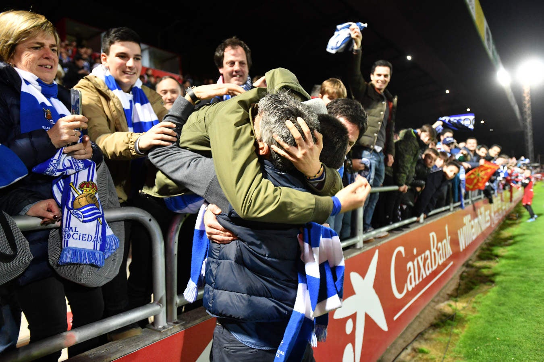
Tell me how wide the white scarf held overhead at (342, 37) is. 0.17 meters.
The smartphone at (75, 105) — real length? 0.18 meters.
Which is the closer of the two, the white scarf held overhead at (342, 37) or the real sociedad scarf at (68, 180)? The real sociedad scarf.
